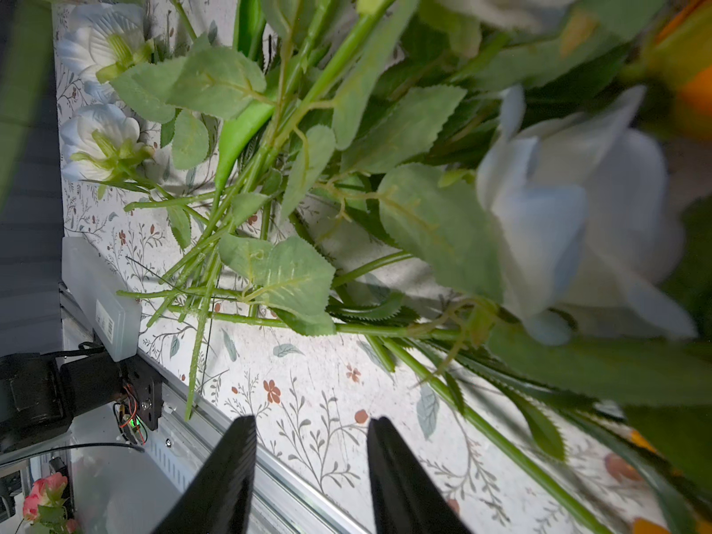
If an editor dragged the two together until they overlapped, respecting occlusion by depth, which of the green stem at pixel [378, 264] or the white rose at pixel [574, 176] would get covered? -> the green stem
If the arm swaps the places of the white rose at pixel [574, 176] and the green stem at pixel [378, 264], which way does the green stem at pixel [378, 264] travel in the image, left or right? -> right
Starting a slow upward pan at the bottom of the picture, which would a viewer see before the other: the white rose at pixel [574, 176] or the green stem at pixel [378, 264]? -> the green stem
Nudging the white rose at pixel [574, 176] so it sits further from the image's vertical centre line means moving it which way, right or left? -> right
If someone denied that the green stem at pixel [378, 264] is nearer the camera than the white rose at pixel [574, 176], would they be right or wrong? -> right
